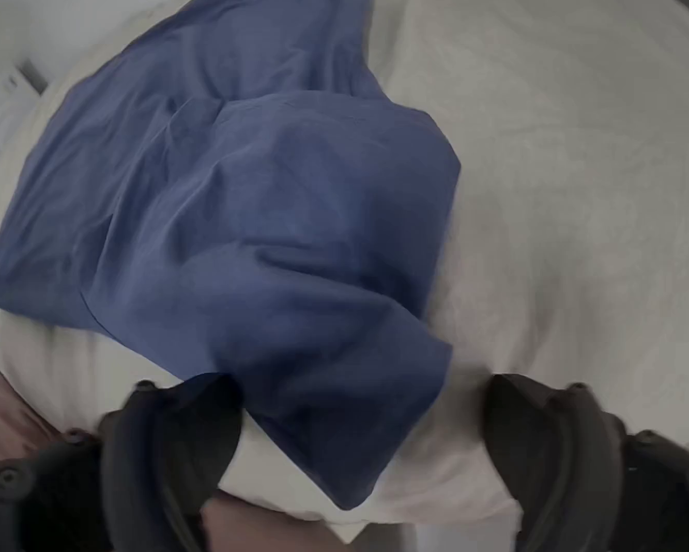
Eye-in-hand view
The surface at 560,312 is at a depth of 0.09 m.
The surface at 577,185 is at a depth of 0.10 m.
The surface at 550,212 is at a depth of 0.10 m.
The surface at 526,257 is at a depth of 0.10 m.
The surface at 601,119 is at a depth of 0.11 m.
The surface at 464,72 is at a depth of 0.13 m.
